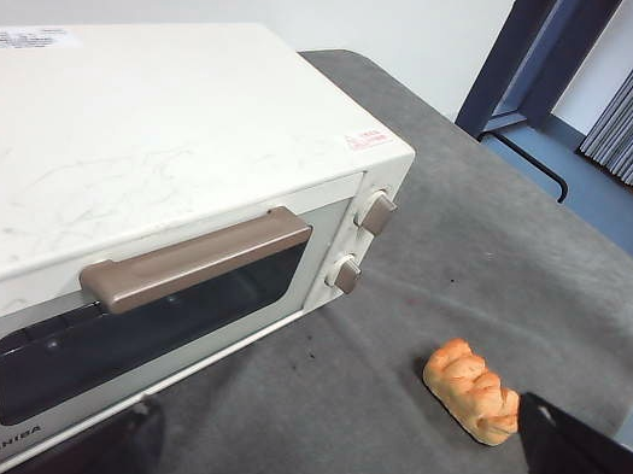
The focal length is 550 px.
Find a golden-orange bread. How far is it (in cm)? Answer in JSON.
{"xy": [485, 407], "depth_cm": 50.0}
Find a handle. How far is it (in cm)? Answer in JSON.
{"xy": [125, 285], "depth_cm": 26.3}
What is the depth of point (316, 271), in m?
0.479
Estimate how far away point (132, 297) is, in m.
0.263
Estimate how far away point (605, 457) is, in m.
0.089
